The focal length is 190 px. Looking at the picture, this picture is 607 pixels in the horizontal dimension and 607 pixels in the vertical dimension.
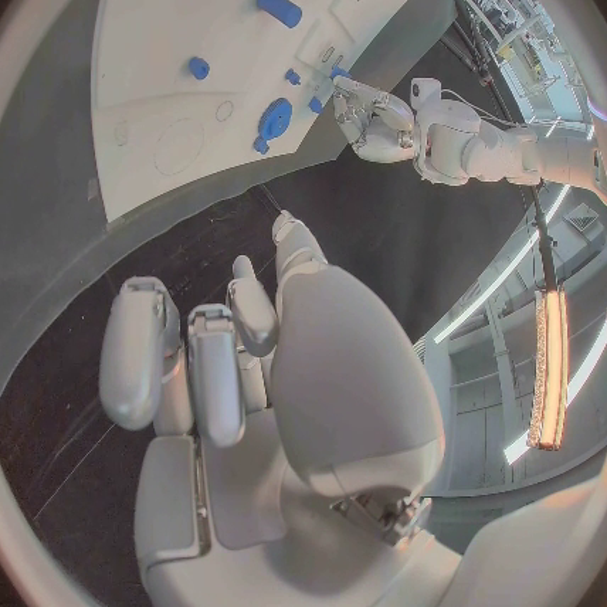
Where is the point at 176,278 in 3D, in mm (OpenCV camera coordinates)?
(-482, -71, 628)

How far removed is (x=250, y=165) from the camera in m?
0.31

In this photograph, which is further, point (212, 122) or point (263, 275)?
point (263, 275)

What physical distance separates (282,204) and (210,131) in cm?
85.5

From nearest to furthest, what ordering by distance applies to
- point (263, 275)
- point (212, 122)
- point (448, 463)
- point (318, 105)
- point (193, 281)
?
1. point (212, 122)
2. point (318, 105)
3. point (193, 281)
4. point (263, 275)
5. point (448, 463)

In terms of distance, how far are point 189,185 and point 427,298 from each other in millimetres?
1208

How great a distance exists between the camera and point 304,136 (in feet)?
1.20

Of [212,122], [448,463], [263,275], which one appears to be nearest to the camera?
[212,122]

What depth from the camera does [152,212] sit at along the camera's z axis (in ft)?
0.64

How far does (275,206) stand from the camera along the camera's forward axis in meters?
0.95

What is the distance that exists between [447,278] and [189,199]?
48.80 inches

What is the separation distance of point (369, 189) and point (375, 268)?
34.8cm

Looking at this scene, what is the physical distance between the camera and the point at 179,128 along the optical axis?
0.443ft

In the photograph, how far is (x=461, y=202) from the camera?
2.518ft

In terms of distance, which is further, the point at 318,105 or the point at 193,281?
the point at 193,281

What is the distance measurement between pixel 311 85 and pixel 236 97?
0.15 metres

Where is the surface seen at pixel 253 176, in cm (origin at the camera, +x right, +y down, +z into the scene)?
(-10.3, -20.7, 34.9)

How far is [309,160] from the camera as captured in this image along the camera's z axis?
517 mm

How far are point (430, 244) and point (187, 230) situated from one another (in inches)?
47.01

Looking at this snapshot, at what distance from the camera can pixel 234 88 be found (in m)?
0.14

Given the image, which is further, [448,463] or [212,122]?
[448,463]

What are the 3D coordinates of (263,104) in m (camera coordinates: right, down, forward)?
(-0.054, -0.215, 0.199)

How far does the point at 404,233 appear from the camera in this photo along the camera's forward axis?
3.006 ft
